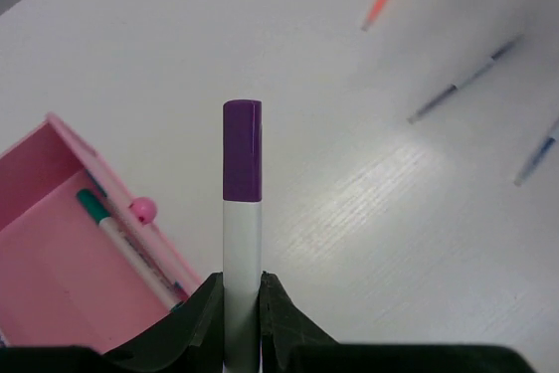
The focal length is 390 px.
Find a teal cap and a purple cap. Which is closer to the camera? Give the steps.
Teal cap: pixel (86, 197), depth ≈ 29.8 cm
Purple cap: pixel (242, 113), depth ≈ 11.5 cm
Depths: 11.5 < 29.8
Closer to the camera: purple cap
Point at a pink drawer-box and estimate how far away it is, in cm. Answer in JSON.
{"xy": [59, 286], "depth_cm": 29.6}
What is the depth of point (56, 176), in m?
0.296
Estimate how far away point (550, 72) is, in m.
0.389
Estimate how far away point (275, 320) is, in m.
0.094
